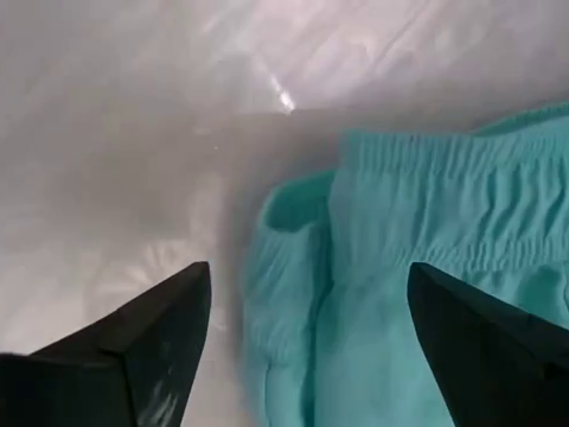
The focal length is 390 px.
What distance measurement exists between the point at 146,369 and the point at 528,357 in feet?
0.222

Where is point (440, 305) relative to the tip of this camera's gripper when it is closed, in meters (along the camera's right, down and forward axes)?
(0.031, 0.003, -0.015)

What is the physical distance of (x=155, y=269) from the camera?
123mm

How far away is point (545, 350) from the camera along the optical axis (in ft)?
0.209

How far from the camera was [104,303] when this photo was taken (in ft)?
0.393

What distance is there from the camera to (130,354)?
62 mm

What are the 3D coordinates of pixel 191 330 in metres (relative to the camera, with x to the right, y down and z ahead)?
(-0.022, 0.028, 0.091)

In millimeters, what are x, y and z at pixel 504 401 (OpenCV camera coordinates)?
(41, 35, 72)

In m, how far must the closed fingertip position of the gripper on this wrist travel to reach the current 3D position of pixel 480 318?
0.045

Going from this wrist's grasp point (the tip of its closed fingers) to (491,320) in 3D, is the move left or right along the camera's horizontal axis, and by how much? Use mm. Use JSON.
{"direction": "right", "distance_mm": 33}

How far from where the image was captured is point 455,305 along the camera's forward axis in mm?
87

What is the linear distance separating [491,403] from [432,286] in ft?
0.096

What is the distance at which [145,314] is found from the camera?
71 mm

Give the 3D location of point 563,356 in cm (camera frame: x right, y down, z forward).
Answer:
(4.4, 2.3, 6.1)

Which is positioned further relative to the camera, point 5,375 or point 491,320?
point 491,320

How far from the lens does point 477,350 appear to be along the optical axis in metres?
0.081

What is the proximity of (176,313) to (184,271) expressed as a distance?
16 millimetres

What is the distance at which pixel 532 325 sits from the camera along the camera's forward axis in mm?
71

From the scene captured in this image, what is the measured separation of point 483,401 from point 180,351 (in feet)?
0.210

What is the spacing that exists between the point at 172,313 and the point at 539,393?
6.8 cm

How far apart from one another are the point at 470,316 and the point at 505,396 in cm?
1.6

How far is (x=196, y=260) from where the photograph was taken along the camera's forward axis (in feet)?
0.414
